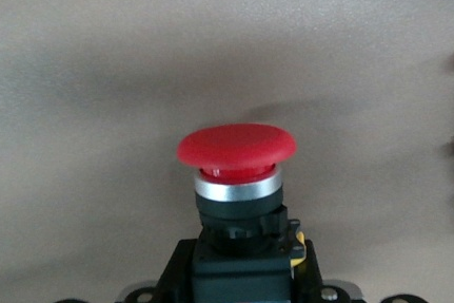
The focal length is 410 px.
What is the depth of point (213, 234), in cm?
13.5
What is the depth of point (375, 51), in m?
0.16
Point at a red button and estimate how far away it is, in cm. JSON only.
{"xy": [235, 153], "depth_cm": 12.7}
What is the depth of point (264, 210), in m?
0.13
